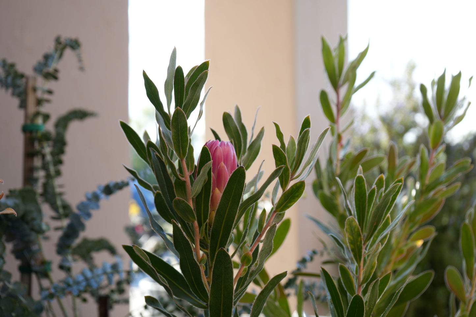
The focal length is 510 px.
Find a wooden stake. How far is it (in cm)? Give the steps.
Position in the image: (29, 160)
Endpoints: (27, 293), (31, 76)
Apparent size = sqrt((31 - 27)^2 + (293 - 76)^2) = 217 px
Actual size: about 49.1 cm
Distance = focal length * actual size / apparent size = 510 * 49.1 / 217 = 115.4 cm
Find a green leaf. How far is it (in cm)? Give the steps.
Position in the image: (227, 212)
Endpoints: (211, 262), (241, 167)
Apparent size = sqrt((241 - 211)^2 + (262 - 167)^2) = 100 px
Actual size: about 10.7 cm
Distance = focal length * actual size / apparent size = 510 * 10.7 / 100 = 54.6 cm
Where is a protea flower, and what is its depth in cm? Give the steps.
Position in the image: (220, 169)
Endpoints: (210, 222), (224, 141)
Apparent size = sqrt((224 - 210)^2 + (222 - 141)^2) = 82 px
Actual size: about 9.6 cm
Distance = focal length * actual size / apparent size = 510 * 9.6 / 82 = 59.7 cm
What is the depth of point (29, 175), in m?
1.155
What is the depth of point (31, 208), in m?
0.969
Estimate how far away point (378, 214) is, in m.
0.638
